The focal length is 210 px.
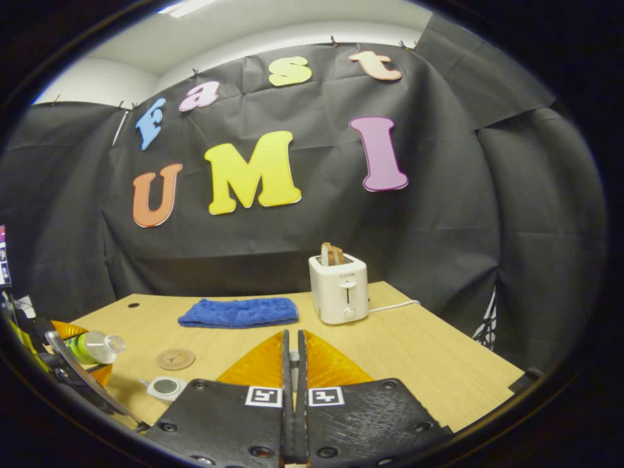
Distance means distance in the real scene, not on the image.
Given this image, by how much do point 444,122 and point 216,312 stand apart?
3.323 feet

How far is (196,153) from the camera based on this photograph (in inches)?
28.35

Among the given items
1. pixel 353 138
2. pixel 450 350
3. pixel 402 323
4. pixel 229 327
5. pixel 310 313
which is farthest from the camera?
pixel 353 138

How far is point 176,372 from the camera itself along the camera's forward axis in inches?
10.13

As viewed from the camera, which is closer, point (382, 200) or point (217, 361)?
point (217, 361)

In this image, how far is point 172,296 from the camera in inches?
28.72

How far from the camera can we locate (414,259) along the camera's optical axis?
2.098 ft

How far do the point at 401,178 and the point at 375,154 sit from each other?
0.363 ft

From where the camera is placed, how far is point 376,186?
0.60 metres

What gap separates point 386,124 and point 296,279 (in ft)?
2.14

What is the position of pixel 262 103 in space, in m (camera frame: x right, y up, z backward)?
(-0.172, 0.594, -0.691)

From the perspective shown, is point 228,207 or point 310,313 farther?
point 228,207

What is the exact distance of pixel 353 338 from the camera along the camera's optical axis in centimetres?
38.5

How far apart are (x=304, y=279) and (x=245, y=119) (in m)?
0.71

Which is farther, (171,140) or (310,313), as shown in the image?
(171,140)

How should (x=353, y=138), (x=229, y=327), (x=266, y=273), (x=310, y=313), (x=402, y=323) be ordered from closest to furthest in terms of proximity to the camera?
(x=402, y=323) → (x=229, y=327) → (x=310, y=313) → (x=353, y=138) → (x=266, y=273)

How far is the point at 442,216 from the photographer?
1.918 ft

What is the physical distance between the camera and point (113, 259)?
0.73 metres

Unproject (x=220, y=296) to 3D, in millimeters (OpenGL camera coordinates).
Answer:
(-339, -257, -713)

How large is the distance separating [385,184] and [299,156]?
0.949ft

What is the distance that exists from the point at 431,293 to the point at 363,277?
367mm

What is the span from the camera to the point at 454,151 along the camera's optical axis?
540 millimetres

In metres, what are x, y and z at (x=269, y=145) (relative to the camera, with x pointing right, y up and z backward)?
(-0.137, 0.350, -0.679)
